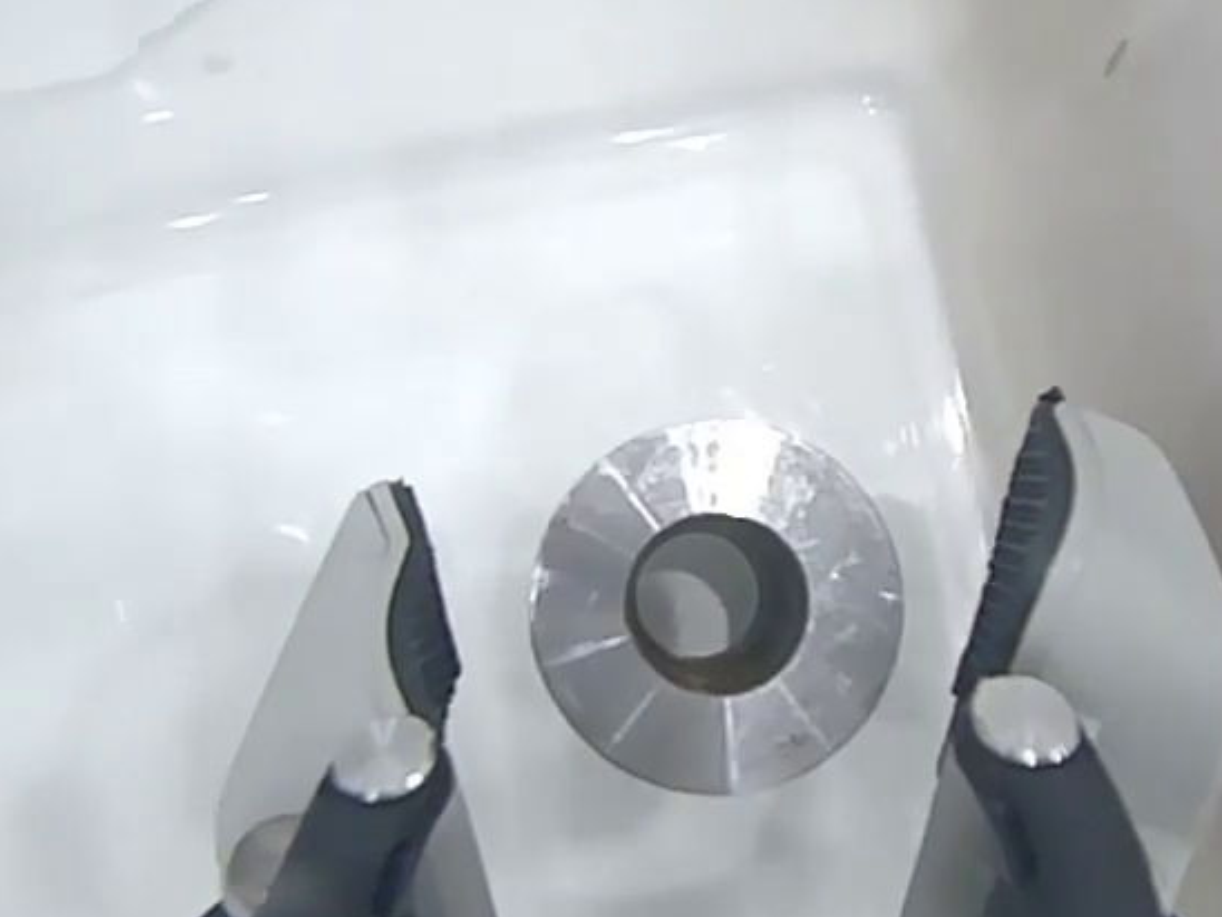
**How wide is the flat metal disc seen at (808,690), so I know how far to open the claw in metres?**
about 0.04 m

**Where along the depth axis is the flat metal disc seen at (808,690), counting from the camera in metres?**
about 0.11 m

